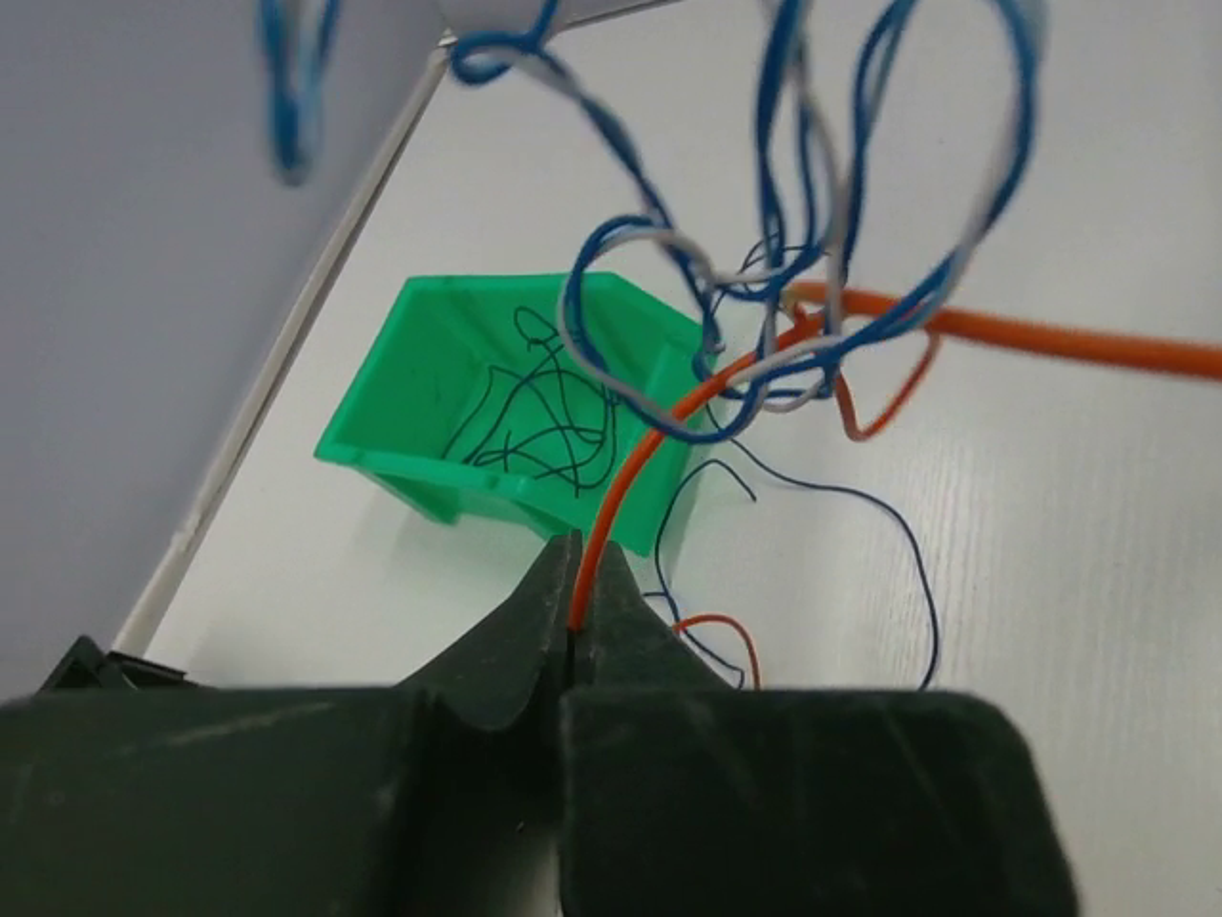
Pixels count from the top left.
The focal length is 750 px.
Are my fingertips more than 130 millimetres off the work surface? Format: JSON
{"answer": true}
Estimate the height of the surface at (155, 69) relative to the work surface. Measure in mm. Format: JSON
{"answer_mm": 169}
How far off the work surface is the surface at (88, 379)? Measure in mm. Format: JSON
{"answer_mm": 99}
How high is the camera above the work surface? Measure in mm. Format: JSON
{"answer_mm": 317}
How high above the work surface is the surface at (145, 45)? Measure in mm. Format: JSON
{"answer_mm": 181}
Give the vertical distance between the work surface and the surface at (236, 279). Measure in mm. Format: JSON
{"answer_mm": 49}
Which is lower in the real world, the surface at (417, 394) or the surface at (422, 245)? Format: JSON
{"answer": "surface at (422, 245)"}
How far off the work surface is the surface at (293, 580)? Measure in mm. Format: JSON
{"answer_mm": 0}
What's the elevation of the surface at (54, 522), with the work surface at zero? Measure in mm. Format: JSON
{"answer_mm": 70}
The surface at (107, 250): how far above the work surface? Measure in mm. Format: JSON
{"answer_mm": 131}
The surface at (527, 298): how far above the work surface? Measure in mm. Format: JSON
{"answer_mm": 69}
